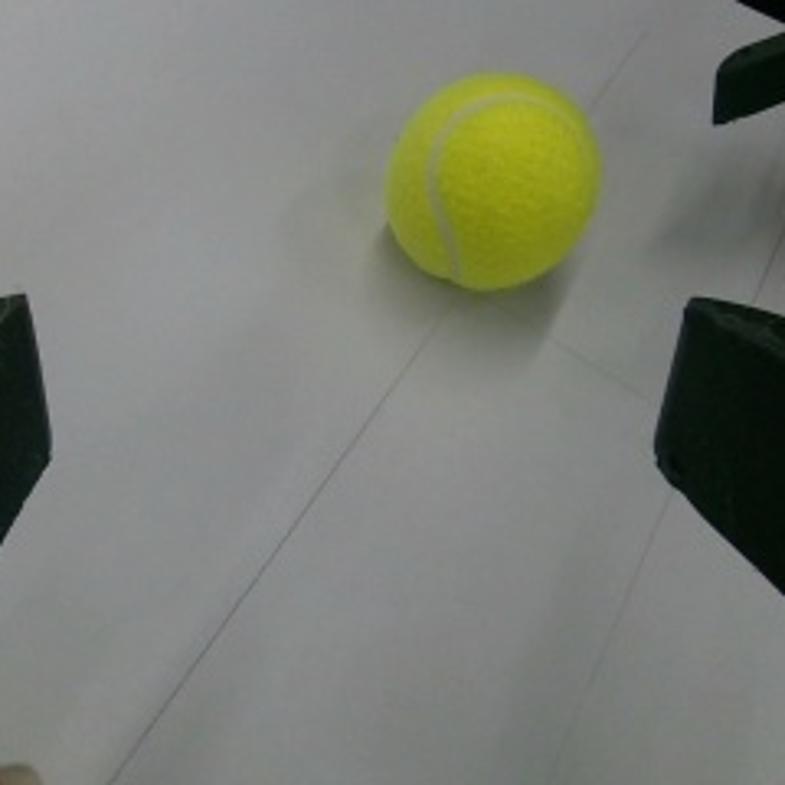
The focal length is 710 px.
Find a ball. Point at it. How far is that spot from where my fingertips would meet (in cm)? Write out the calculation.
Where the fingertips would meet: pixel (338, 362), depth ≈ 10.8 cm
Ball: pixel (495, 181), depth ≈ 20.0 cm
Ahead = object depth - fingertip depth = 20.0 - 10.8 = 9.2 cm
Right of the fingertips ≈ 4.8 cm
Down from the fingertips ≈ -5.5 cm
Distance = sqrt(ahead^2 + right^2 + down^2) = sqrt(9.2^2 + 4.8^2 + (-5.5)^2) = 11.7 cm
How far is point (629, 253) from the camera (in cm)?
27.2
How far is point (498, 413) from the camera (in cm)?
23.1
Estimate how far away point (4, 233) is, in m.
0.234
